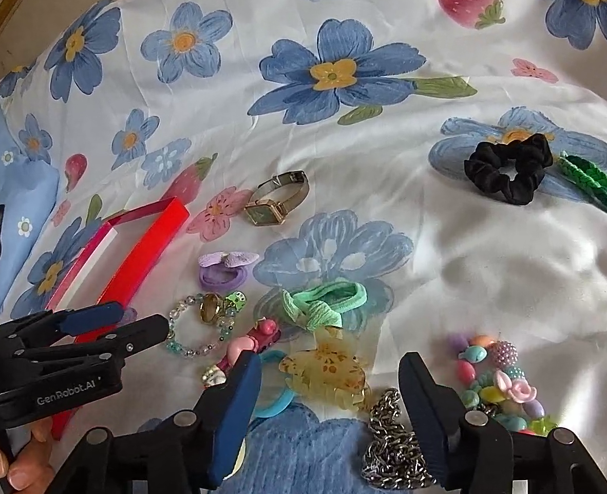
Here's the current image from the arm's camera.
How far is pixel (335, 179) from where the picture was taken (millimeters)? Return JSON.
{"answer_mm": 274}
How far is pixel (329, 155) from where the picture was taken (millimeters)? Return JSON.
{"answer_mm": 305}
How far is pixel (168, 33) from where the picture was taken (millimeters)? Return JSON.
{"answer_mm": 463}
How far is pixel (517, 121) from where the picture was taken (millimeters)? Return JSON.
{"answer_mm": 250}
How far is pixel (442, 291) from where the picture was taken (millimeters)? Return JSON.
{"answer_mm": 165}
